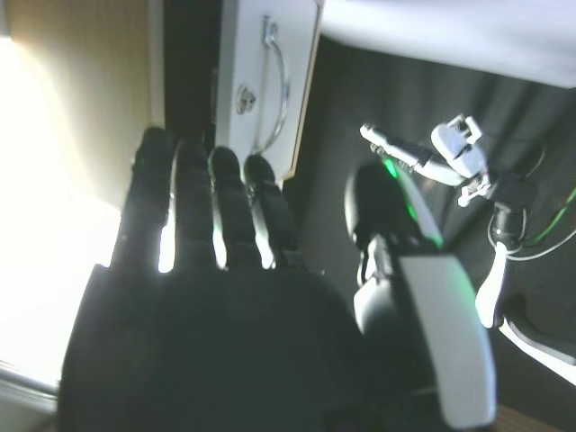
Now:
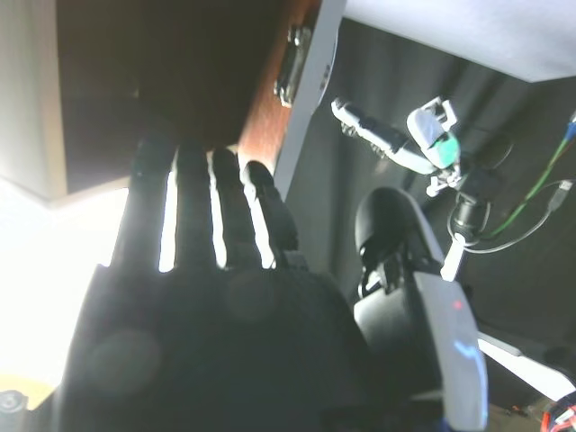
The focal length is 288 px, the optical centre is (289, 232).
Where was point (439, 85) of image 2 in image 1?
[473, 103]
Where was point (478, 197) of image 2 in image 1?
[511, 204]
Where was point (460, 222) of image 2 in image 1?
[498, 231]
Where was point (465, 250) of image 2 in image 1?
[508, 258]
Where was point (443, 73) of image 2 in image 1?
[476, 91]
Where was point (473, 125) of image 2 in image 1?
[511, 138]
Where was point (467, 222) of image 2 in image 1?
[505, 230]
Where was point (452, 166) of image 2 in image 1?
[479, 174]
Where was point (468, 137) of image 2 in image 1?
[506, 150]
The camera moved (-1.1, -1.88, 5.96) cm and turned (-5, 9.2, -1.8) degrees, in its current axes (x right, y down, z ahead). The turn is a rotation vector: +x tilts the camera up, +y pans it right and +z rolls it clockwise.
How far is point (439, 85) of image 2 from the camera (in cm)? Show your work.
Same point in image 1: (473, 103)
Lens distortion: too large to triangulate
Depth by eye ≈ 80.4 cm
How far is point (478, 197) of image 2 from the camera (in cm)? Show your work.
Same point in image 1: (511, 204)
Lens distortion: too large to triangulate
Depth by eye ≈ 48.7 cm
